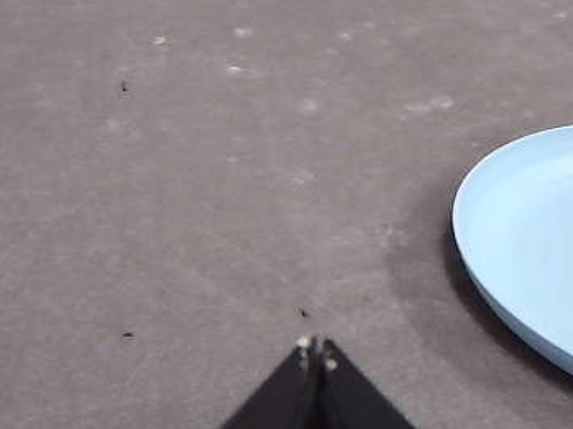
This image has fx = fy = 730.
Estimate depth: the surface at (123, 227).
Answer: 37.2 cm
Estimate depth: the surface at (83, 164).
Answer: 42.4 cm
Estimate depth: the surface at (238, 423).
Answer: 9.8 cm
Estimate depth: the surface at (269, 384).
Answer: 11.0 cm
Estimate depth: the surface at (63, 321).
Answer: 31.6 cm
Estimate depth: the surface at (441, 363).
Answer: 28.9 cm
